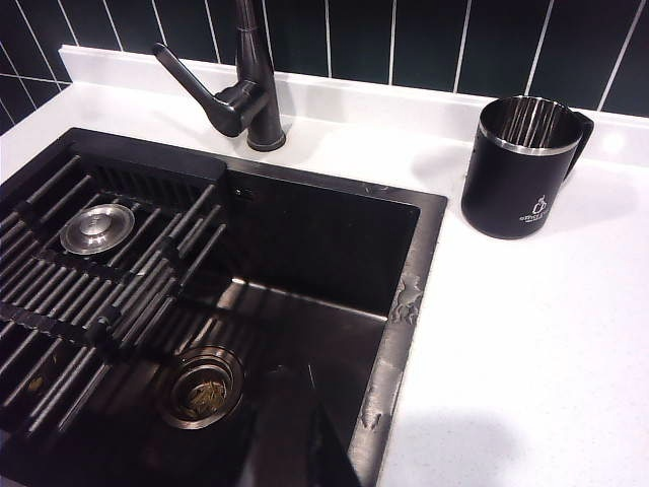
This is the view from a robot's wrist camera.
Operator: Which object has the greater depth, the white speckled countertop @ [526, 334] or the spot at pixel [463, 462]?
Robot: white speckled countertop @ [526, 334]
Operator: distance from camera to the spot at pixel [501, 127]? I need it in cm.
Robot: 43.7
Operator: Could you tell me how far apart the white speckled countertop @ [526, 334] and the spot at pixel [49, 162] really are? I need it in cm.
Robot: 56.7
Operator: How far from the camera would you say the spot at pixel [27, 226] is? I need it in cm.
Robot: 54.7
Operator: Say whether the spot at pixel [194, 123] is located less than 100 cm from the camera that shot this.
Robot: Yes.
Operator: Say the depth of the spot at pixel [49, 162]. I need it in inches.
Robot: 22.4
